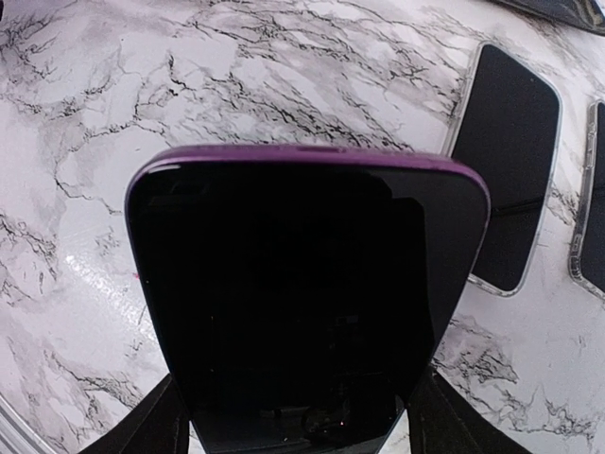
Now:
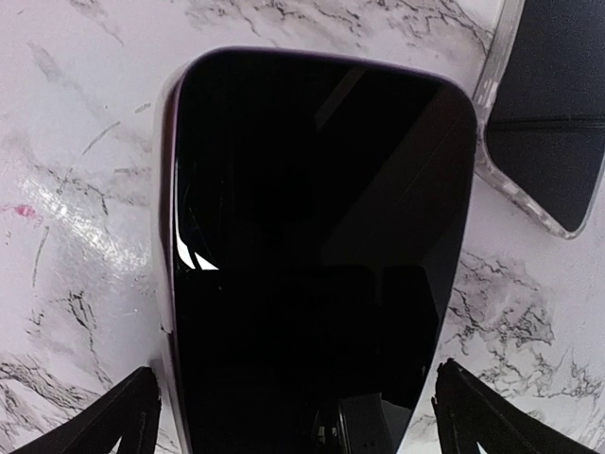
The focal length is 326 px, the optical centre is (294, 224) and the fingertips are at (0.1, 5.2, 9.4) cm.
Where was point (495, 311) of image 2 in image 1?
[454, 353]
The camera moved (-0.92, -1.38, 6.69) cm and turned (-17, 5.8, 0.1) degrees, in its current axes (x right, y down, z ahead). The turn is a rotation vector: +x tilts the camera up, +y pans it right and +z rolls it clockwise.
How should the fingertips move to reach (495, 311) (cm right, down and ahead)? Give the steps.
Same point in image 1: (454, 353)
Lens distortion: large, but it has little effect on this depth
Corrected for the turn = (454, 353) rotated by (17, -5.8, -0.1) degrees = (406, 247)
Shift in x = 406 - 495 = -89 px
Pixels from centre = 406 - 294 = 112 px
Depth = (focal length * move right - pixels from centre * move ahead) / shift = (326 * (-0.92) - 112 * 6.69) / (-89) = (-299.92 - 749.28) / (-89) = -1049.2 / (-89) = 11.8 cm
Right of the camera ~ 8.6 cm
Down from the camera ~ 3.7 cm
From the fingertips = (right, down, depth) - fingertips = (8.6, 3.7, 11.8) - (0.1, 5.2, 9.4) = (8.5, -1.5, 2.4) cm
Between the fingers? no
